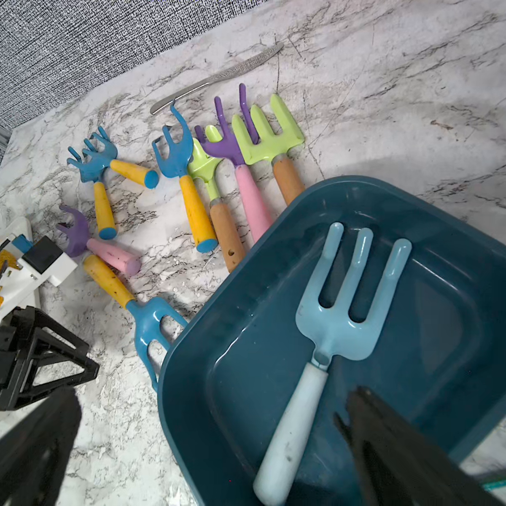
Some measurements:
Q: Which side of the gripper, from the camera's view, would a correct description put the yellow handle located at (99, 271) on, right or left?
A: left
Q: If a photographer sorted just the light blue fork-shaped rake and the yellow handle into near and far layers, would the yellow handle go in the background or the foreground?
A: the background
Q: A curtain drawn sideways across the camera's view hides the light blue fork-shaped rake sooner than the yellow handle. Was it drawn from the right or left?
A: right
Q: If the gripper moved left, as seen from its wrist camera, would that carry it toward the light blue fork-shaped rake?
A: no
Q: If a point cloud filter discards everything beyond a cutoff distance, which of the light blue fork-shaped rake or the yellow handle could survive while the other is cut?
A: the light blue fork-shaped rake
